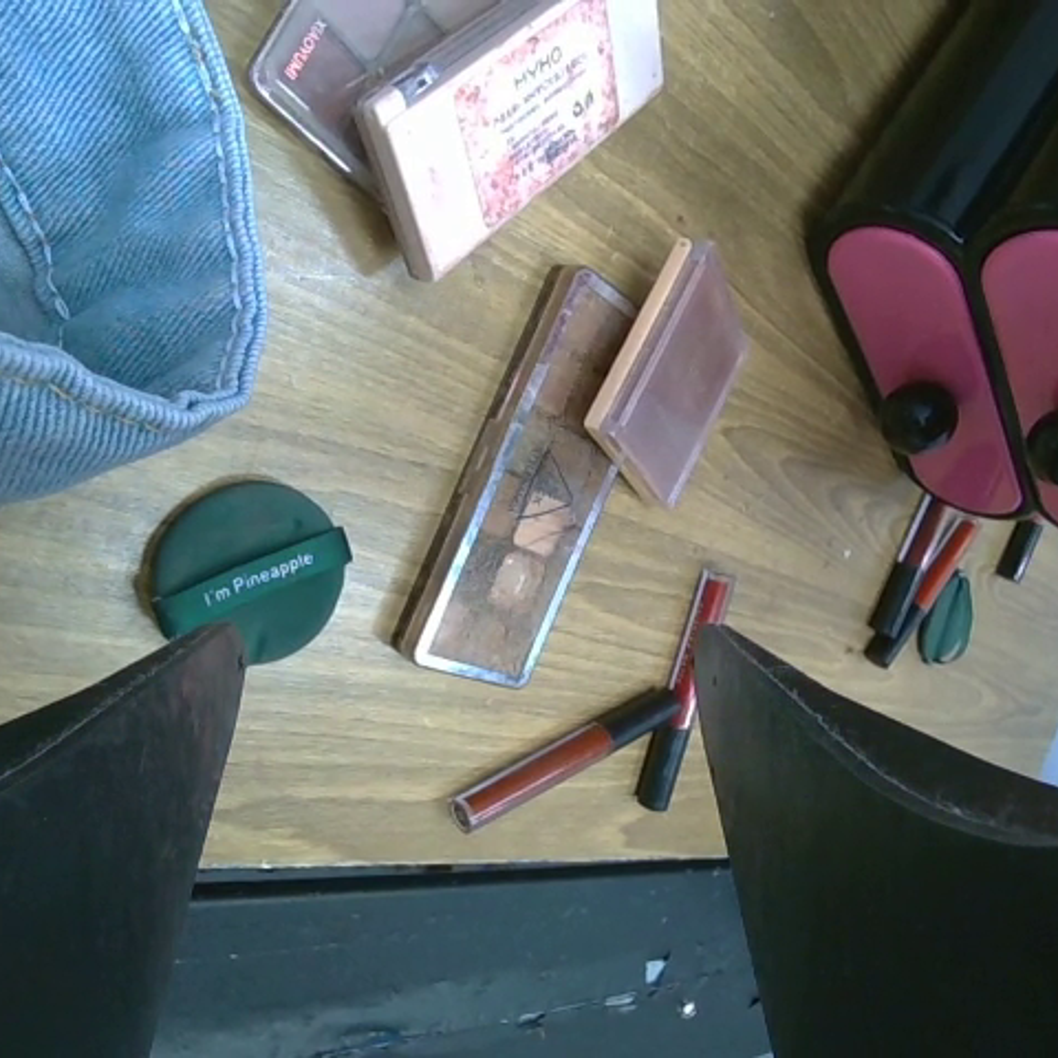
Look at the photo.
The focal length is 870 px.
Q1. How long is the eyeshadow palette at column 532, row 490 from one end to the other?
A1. 12.8 cm

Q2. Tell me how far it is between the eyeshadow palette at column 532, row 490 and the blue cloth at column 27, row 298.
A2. 15.4 cm

